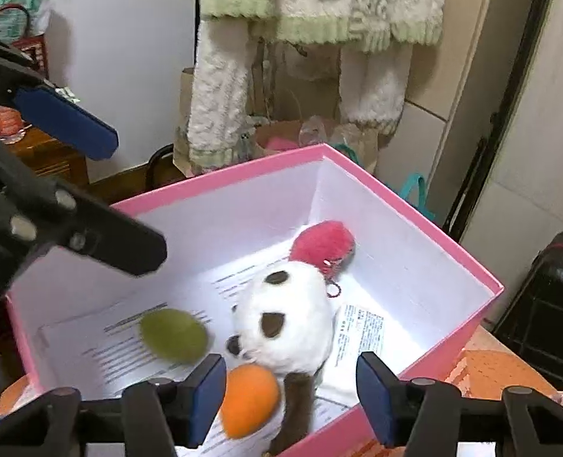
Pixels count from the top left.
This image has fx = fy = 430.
| camera-to-pixel (443, 87) distance | 104.3 centimetres |
| camera-to-pixel (166, 116) distance | 145.4 centimetres |
| camera-to-pixel (359, 413) distance | 21.5 centimetres |
| camera-to-pixel (457, 99) distance | 103.0 centimetres |
| camera-to-pixel (29, 294) distance | 27.9 centimetres |
| camera-to-pixel (300, 161) distance | 38.6 centimetres |
| pixel (258, 294) z-depth | 30.4 centimetres |
| line length pixel (166, 116) to pixel (359, 413) | 140.2 centimetres |
